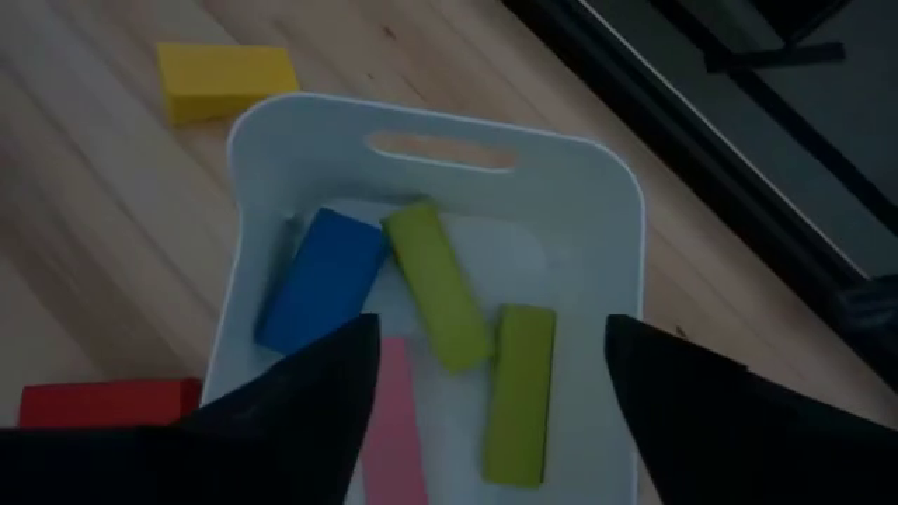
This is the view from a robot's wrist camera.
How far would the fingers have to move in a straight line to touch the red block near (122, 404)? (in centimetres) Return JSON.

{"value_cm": 16.7}

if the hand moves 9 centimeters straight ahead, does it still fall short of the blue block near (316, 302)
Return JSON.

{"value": false}

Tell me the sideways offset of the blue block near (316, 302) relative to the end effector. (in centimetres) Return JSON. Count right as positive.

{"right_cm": -6.5}

